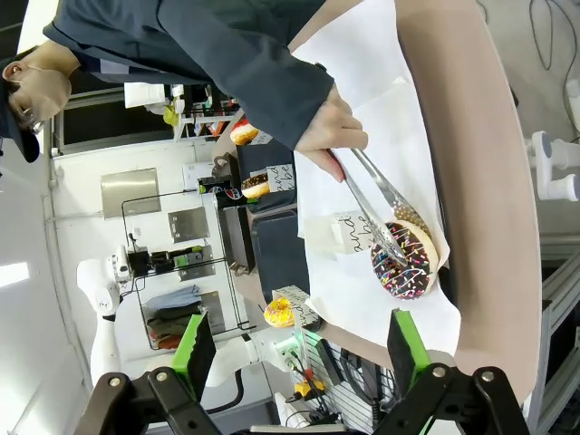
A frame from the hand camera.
Could you check which is nearer to the camera, pixel (160, 143) or pixel (379, 236)? Reply in plain English.
Checking pixel (160, 143) against pixel (379, 236), the one with less depth is pixel (379, 236).
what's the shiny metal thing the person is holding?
a pair of tongs
Give the depth of the chocolate-sprinkle donut near (410, 277) relative to the camera. Reply in plain English.
The chocolate-sprinkle donut near (410, 277) has a depth from the camera of 0.34 m.
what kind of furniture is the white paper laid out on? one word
table
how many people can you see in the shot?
There is one person in view.
What distance separates pixel (158, 342) from the camera? Reply in plain English.
From the lens, pixel (158, 342) is about 4.01 m away.
